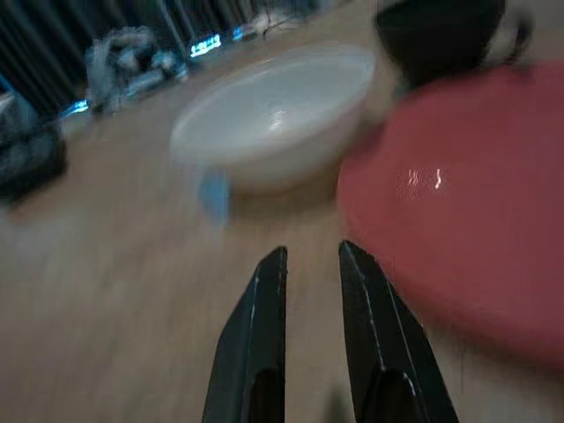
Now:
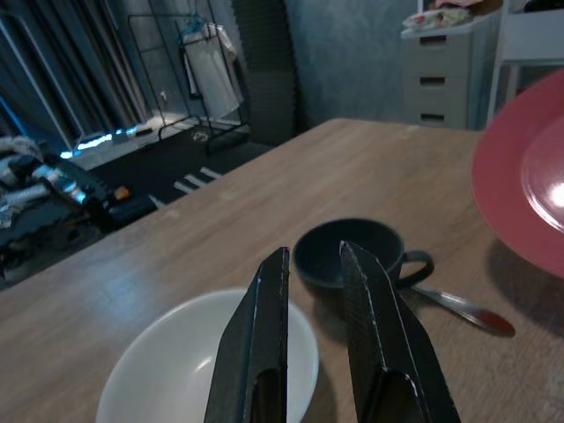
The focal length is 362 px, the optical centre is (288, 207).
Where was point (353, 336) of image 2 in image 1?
on the gripper
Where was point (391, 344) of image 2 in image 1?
on the gripper
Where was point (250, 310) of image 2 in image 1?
on the gripper
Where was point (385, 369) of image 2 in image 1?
on the gripper
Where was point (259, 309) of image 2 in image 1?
on the gripper
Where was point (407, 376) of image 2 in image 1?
on the gripper
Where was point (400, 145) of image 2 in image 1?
out of view
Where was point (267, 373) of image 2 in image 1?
on the gripper
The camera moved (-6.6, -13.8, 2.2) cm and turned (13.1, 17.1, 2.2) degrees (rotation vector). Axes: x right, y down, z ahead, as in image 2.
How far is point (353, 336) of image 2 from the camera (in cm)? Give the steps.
Same point in image 1: it moves with the camera, so can't triangulate
Depth ≈ 8.4 cm
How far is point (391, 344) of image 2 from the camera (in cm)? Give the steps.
Same point in image 1: it moves with the camera, so can't triangulate
Depth ≈ 6.9 cm
